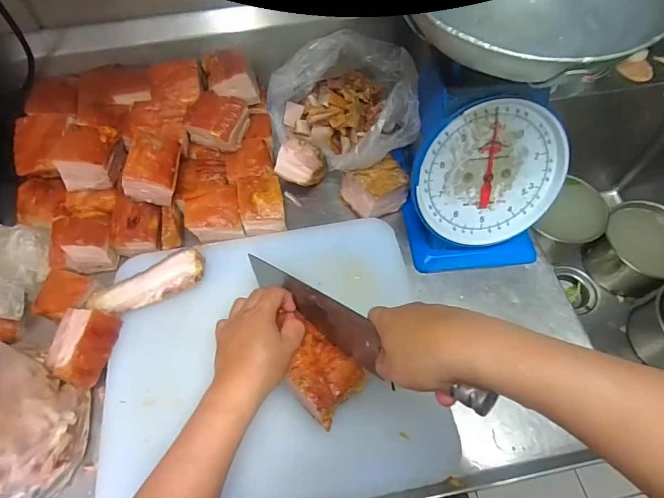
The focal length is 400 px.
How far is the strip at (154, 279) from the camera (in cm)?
52.0
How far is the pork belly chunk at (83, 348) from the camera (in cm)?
47.7
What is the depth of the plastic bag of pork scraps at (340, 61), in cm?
63.3
